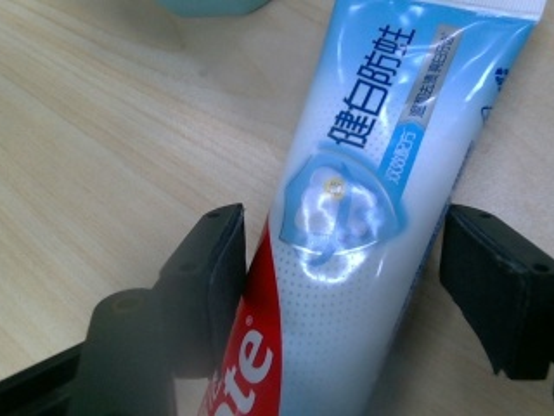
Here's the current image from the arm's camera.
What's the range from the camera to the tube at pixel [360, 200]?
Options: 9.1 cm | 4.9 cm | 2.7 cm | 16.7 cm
9.1 cm
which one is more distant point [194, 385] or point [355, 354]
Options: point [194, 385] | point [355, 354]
point [194, 385]
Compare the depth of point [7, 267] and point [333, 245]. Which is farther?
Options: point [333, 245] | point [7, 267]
point [7, 267]
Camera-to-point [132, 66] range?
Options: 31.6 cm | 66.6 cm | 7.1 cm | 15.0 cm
15.0 cm
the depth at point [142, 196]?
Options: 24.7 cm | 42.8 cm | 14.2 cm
14.2 cm
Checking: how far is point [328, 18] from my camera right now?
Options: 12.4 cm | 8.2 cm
12.4 cm
